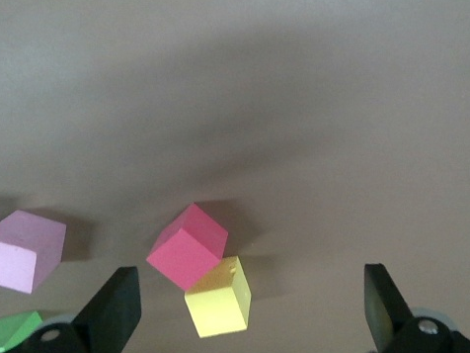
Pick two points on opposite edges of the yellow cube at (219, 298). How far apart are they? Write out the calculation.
Actual span ≈ 7.7 cm
Edges: (189, 309), (248, 289)
Span in pixels = √((248 - 189)² + (309 - 289)²) = 62 px
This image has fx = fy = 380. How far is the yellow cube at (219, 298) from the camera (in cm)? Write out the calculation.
Distance from the camera = focal length × actual span / span in pixels = 380 × 7.7 / 62 = 47.2 cm
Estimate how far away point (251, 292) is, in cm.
50.1
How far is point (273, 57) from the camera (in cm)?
40.8
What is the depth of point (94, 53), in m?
0.411
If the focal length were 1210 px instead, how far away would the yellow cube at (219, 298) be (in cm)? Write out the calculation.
Distance from the camera = focal length × actual span / span in pixels = 1210 × 7.7 / 62 = 150.3 cm
